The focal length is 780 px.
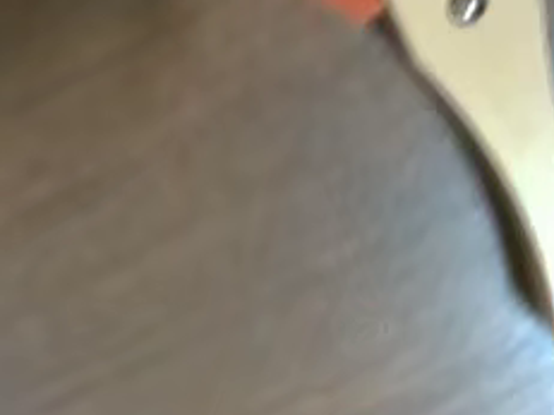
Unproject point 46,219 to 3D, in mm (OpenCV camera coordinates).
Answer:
(-60, 3, 209)

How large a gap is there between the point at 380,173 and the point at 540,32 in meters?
0.06

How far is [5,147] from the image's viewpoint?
0.20m

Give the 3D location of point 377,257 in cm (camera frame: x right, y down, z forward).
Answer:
(2.8, 1.3, 21.2)

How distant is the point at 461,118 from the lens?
7.93 inches

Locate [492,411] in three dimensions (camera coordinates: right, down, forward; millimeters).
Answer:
(62, 57, 225)

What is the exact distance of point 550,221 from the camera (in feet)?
0.64

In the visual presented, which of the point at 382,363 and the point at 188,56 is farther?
the point at 382,363

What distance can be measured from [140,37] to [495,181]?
10.1 centimetres

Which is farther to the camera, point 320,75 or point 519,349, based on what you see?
point 519,349

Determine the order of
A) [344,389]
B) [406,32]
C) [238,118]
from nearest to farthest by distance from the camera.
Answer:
[406,32] → [238,118] → [344,389]

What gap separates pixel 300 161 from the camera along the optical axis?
20.5 centimetres

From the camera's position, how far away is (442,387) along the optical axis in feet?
0.73

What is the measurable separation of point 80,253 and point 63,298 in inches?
0.53

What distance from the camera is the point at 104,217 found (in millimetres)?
209

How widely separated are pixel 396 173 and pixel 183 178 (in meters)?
0.06

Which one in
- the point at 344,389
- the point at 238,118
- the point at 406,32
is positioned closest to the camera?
the point at 406,32

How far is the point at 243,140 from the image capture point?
204 millimetres

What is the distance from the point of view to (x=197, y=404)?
223 mm

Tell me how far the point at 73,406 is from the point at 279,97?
0.335 feet

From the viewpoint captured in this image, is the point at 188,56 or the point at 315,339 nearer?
the point at 188,56

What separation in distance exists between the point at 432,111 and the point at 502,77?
23 mm

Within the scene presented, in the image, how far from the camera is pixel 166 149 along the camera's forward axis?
0.20 meters
